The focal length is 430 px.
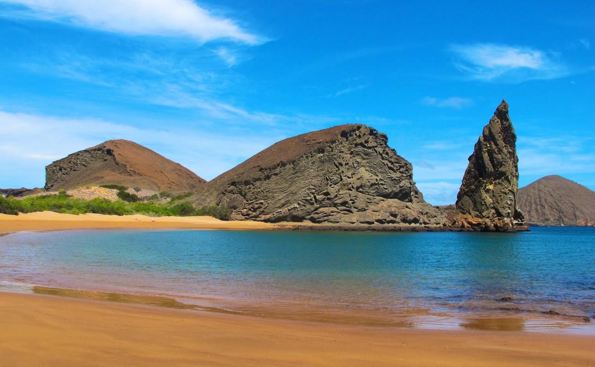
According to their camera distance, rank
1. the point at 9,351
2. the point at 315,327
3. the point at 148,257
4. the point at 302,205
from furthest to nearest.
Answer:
the point at 302,205, the point at 148,257, the point at 315,327, the point at 9,351

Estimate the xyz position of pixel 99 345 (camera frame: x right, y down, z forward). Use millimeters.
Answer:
(-2811, 2293, 6117)

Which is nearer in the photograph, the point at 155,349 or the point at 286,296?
the point at 155,349

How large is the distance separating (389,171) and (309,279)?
62.0 metres

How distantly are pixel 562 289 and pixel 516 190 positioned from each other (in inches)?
2703

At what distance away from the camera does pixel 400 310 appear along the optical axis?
11.3 metres

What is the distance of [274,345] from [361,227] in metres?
61.1

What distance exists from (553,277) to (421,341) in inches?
560

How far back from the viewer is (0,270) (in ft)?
48.8

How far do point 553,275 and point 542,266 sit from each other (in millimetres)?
4214

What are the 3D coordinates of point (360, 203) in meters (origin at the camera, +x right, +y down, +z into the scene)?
(10.39, 3.32, 70.42)

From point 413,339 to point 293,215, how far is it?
6206 cm

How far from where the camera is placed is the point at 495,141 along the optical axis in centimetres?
7794

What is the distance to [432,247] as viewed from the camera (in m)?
37.9

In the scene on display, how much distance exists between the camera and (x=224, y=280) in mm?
15807

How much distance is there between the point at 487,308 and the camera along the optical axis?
11.8 meters

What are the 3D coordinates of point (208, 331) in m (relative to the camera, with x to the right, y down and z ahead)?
(-1.56, 2.59, 7.55)

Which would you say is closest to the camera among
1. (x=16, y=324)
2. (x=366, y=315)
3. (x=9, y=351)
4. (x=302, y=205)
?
(x=9, y=351)

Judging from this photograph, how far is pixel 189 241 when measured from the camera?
112ft

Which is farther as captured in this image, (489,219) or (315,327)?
(489,219)

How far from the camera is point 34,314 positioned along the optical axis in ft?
25.7

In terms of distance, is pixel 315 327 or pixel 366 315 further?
pixel 366 315

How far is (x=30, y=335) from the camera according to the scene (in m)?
6.32
